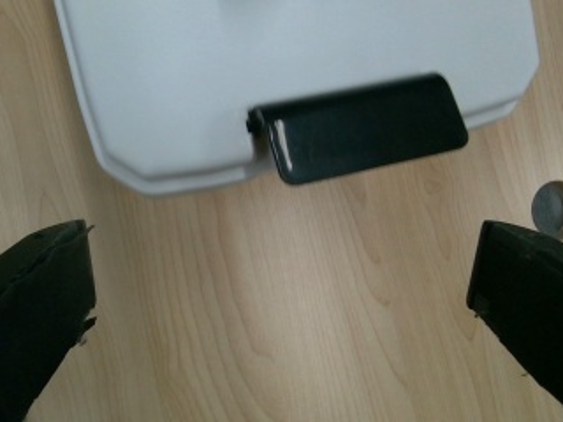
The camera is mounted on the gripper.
**Question:** How far do you reckon the surface at (470, 333) is from the small grey disc at (556, 210) (millimetres)? Number only.
**Answer:** 126

**Question:** Give me the depth of the small grey disc at (556, 210). (in millimetres) Number only.
**Answer:** 334

**Question:** depth check: the surface at (37, 64) vs the surface at (470, 333), which is farther
**Answer:** surface at (470, 333)

**Question:** Find the distance between the surface at (194, 257) and the camera. (in millimetres) Number only.
**Answer:** 269

**Question:** I'd like to know the distance between the surface at (129, 87) and the surface at (194, 257). (in millimetres) Number only.
**Answer:** 167

